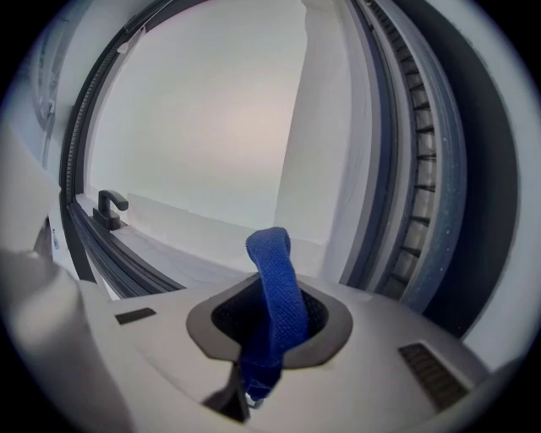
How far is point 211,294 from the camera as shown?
66 mm

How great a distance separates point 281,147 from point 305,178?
0.110 feet

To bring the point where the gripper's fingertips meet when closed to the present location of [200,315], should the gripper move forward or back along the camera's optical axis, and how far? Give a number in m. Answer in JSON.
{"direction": "back", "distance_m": 0.059}

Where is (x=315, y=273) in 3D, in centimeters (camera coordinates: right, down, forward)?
(4.2, 5.7, 11.0)

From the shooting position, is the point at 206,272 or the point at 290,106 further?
the point at 206,272

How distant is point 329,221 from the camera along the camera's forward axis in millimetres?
104

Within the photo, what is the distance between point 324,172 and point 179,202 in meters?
0.152

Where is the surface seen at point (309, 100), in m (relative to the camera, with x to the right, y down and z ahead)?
(0.035, -0.102, 0.090)

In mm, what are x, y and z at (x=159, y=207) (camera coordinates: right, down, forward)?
(-143, -7, 131)

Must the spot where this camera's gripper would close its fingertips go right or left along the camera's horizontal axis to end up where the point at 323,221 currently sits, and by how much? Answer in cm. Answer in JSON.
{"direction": "right", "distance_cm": 5.2}

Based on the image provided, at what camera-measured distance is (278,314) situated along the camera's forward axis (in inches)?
2.41

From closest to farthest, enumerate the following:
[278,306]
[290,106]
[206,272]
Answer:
[278,306] → [290,106] → [206,272]

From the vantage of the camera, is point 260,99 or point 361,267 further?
point 260,99

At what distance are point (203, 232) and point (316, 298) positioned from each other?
4.75 inches

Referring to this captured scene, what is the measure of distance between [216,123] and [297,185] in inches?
4.00

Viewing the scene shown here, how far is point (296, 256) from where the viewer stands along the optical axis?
115 mm

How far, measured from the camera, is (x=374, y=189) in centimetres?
6.4

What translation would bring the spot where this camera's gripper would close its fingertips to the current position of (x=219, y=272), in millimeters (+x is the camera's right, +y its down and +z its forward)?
(-47, 9, 13)

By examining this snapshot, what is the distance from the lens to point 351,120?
0.085 meters

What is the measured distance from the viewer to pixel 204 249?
0.421ft

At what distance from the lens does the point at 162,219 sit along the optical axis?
132 mm

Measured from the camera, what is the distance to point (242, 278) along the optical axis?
0.295 ft

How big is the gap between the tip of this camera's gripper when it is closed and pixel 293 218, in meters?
0.055

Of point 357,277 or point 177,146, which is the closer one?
point 357,277

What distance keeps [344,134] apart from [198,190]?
0.146 metres

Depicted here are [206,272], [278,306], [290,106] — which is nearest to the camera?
[278,306]

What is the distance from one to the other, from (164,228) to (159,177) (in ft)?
0.216
